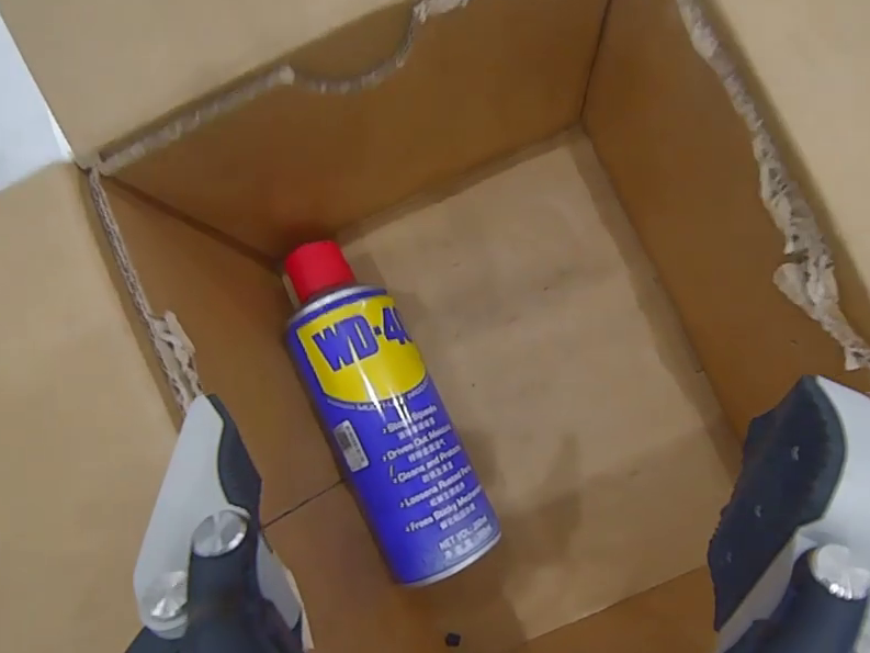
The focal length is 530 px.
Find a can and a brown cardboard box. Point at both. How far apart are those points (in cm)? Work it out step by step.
Can: pixel (433, 522), depth ≈ 26.4 cm
Brown cardboard box: pixel (603, 139), depth ≈ 30.9 cm
Difference in the image plane ≈ 23.4 cm
Depth difference = 30.9 - 26.4 = 4.5 cm
Total distance = sqrt(difference in the image plane^2 + depth difference^2) = sqrt(23.4^2 + 4.5^2) = 23.8 cm
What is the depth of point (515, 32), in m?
0.22
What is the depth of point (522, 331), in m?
0.33
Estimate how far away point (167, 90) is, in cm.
18.1
